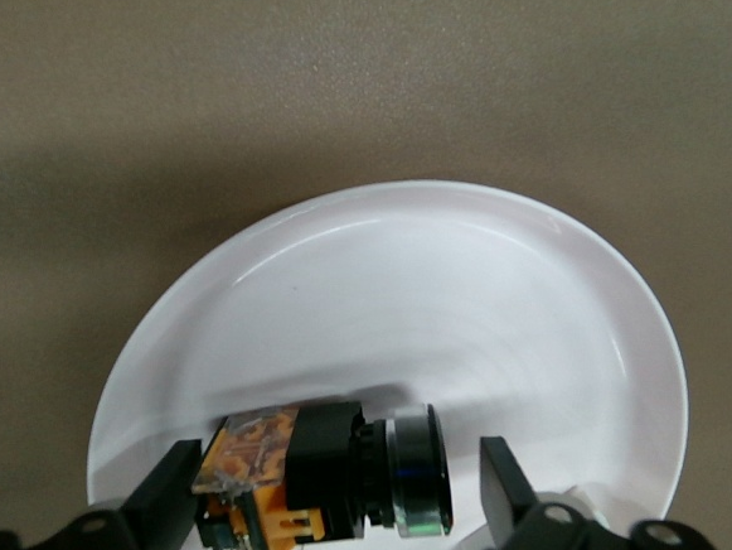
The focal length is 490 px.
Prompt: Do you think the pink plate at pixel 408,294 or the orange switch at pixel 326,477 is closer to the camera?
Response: The orange switch.

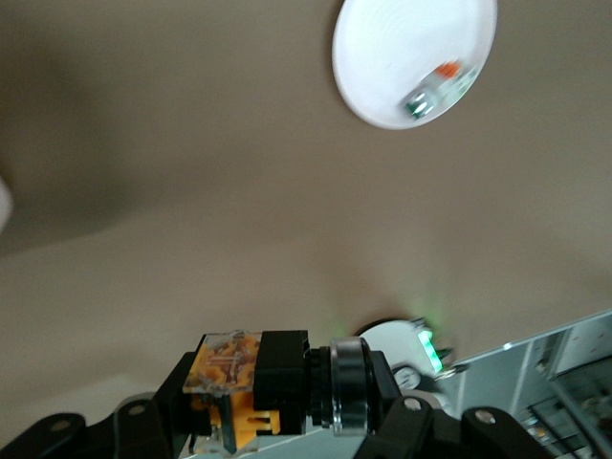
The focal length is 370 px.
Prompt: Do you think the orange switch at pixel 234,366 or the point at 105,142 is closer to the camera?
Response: The orange switch at pixel 234,366.

